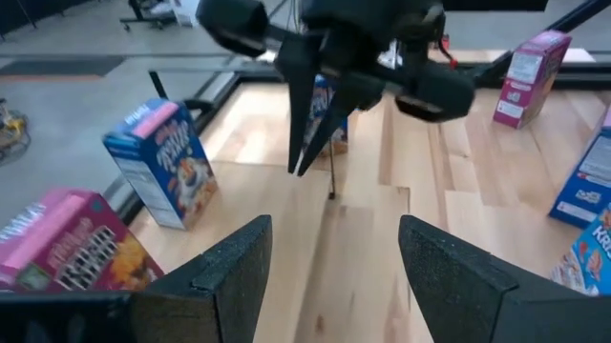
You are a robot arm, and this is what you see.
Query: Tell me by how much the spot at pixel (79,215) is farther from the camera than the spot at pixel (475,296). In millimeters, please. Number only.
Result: 143
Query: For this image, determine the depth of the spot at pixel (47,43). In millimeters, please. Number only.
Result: 3884
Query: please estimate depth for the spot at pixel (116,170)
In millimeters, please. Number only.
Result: 1941
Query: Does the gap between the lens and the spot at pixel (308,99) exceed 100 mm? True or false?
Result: true
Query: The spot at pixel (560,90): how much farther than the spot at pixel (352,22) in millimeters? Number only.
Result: 380
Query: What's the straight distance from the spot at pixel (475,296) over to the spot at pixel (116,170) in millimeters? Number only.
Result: 2252
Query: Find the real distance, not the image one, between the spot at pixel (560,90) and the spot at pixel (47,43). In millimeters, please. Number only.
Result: 5254
